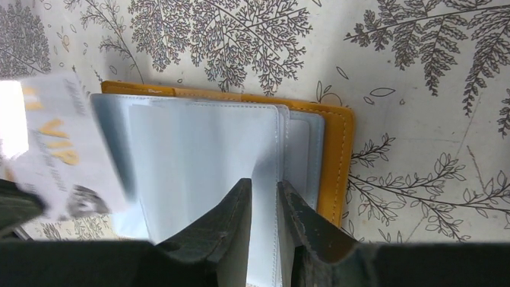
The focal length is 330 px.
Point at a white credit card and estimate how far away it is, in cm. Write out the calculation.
Position in the image: (46, 132)
Edges: (25, 79), (80, 216)
Size in the image = √((80 − 25)² + (216 − 79)²) = 148 px
Actual size ≈ 8.1 cm
Distance from the camera = focal length × actual size / size in the image = 330 × 8.1 / 148 = 18.1 cm
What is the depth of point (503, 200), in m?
0.11
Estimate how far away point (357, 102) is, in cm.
13.4
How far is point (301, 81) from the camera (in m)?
0.15
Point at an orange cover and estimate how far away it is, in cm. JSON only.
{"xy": [337, 116], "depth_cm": 13.8}
